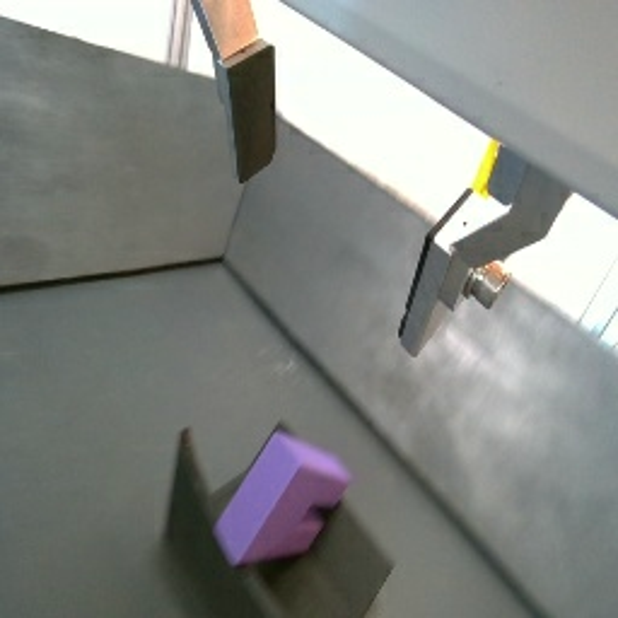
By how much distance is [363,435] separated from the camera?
15.74 inches

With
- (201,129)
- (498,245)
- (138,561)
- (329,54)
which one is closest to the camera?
(498,245)

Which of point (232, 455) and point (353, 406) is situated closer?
point (232, 455)

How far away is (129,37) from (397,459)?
86.2 centimetres

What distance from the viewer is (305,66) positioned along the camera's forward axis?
0.67 m

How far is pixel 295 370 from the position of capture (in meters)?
0.44

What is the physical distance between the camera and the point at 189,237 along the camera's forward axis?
0.51 m

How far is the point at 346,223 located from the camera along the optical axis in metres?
0.51

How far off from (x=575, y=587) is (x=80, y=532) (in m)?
0.39

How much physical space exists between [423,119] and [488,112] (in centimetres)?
52.7

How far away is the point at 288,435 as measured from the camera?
311 mm

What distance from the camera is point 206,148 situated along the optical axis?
0.54 meters

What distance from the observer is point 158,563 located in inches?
9.67

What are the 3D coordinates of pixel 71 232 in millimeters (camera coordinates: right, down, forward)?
(-248, -63, 403)

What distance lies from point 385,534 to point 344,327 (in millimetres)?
185

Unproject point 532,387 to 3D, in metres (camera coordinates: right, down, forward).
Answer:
(0.232, 0.057, 0.377)

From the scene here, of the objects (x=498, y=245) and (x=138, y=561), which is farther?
(x=138, y=561)

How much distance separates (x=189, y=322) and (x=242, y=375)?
3.27 inches

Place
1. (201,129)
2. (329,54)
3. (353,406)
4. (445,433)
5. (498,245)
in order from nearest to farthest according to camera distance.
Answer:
1. (498,245)
2. (445,433)
3. (353,406)
4. (201,129)
5. (329,54)

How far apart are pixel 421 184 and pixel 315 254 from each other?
0.19 meters

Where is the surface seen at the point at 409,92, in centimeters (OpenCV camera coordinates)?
(15.8, -24.1, 55.3)

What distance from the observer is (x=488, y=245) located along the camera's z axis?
0.10 m

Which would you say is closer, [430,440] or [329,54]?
[430,440]
